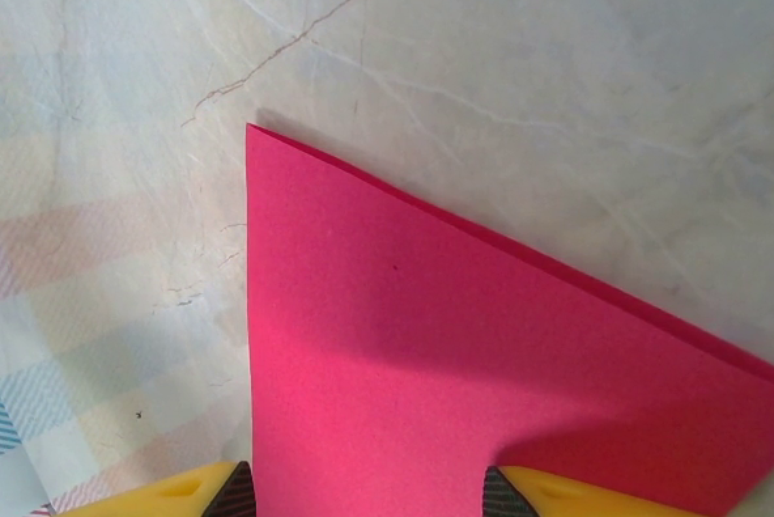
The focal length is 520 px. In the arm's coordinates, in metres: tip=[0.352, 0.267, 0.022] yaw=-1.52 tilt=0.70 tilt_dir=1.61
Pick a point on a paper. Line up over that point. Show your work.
Paper: at (476, 371)
Where the gripper would land: (418, 446)
Gap right in the image ≈ 0.011 m
Gap up in the image ≈ 0.023 m
Image right, in the arm's axes = (cos(yaw), sin(yaw)) = (cos(-1.52), sin(-1.52)) = (0.051, -0.999)
Image up, in the arm's axes = (-sin(yaw), cos(yaw)) = (0.999, 0.051)
Move = gap right * image right + gap up * image up = 0.011 * (0.051, -0.999) + 0.023 * (0.999, 0.051) = (0.024, -0.010) m
Target = tip + move = (0.352, 0.267) + (0.024, -0.010) = (0.376, 0.257) m
Length of the move = sqrt(0.024^2 + (-0.010)^2) = 0.026 m
Already lined up (within 0.02 m)? 0.026 >= 0.02, so no
